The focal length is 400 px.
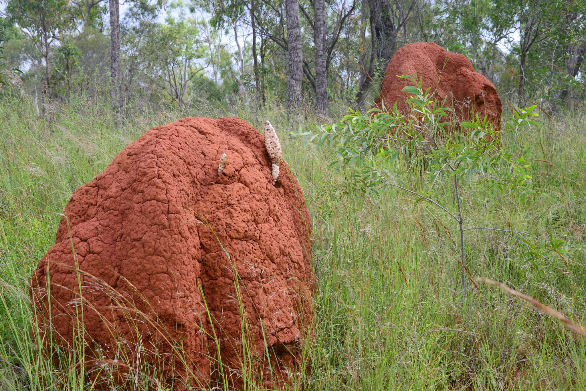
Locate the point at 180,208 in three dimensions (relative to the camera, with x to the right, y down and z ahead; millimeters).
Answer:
(-518, 58, 1839)

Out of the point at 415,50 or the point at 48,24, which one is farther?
the point at 48,24

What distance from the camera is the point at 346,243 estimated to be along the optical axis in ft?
8.58

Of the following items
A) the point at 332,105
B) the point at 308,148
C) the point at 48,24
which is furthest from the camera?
the point at 48,24

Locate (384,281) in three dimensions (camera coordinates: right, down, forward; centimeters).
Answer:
(53, 50, 233)

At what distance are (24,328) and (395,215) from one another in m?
2.30

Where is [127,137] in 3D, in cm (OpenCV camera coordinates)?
(-189, -67, 455)

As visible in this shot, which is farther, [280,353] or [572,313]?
[572,313]

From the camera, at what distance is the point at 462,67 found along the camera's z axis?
538cm

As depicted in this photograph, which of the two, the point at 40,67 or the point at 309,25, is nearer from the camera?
the point at 309,25

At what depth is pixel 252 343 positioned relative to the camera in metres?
1.79

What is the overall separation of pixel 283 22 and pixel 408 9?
13.4ft

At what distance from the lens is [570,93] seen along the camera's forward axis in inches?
354

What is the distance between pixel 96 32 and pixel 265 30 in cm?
1747

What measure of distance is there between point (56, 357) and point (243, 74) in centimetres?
1431

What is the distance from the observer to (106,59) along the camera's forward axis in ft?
79.9

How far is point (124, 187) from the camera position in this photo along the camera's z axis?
1.94 meters

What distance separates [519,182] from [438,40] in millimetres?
11391

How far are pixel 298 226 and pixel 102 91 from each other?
6421 mm

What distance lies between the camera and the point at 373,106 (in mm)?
6406

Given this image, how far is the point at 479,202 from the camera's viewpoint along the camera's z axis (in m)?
3.71

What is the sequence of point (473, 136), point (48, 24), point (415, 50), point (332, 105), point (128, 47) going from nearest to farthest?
point (473, 136) < point (415, 50) < point (332, 105) < point (48, 24) < point (128, 47)

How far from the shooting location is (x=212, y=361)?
1789 millimetres
